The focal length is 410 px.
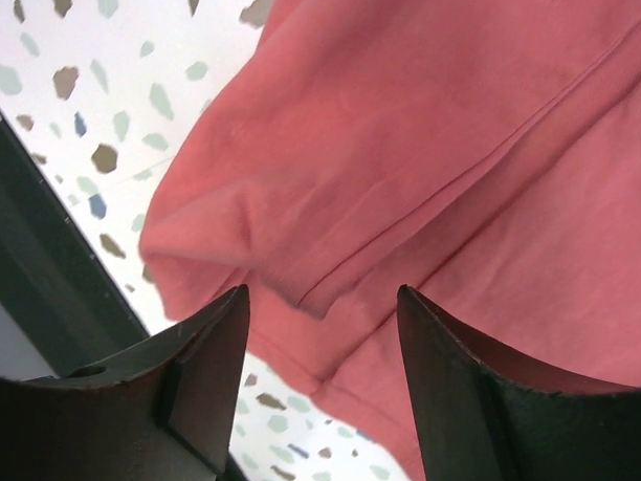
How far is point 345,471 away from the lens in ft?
0.904

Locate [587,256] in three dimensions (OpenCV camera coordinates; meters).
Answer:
(0.109, 0.006, 0.166)

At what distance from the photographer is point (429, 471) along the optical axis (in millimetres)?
103

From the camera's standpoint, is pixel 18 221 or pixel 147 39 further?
pixel 18 221

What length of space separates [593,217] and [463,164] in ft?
0.182

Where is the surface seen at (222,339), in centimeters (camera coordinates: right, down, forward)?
(-2.6, 2.6, 10.9)

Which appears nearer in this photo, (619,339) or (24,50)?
(619,339)

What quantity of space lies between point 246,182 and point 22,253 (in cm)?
20.3

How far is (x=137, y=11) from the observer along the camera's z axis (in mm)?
181

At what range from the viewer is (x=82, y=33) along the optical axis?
0.194m

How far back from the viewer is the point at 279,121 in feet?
0.540

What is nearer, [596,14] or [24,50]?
[596,14]

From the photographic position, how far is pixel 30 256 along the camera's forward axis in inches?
10.66

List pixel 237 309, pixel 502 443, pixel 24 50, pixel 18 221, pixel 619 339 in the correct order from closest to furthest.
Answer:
1. pixel 502 443
2. pixel 237 309
3. pixel 619 339
4. pixel 24 50
5. pixel 18 221

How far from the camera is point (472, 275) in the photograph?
185mm

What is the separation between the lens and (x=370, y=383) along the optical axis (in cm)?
23.3

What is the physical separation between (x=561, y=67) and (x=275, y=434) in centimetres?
26.5

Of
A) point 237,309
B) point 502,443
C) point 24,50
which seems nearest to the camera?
point 502,443

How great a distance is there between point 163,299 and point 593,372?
20.6 cm

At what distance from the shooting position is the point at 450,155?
0.526ft

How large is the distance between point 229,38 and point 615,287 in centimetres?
19.2

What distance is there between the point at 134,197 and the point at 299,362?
0.132m

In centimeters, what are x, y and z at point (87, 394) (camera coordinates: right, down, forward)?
(-2.8, 1.9, 4.9)
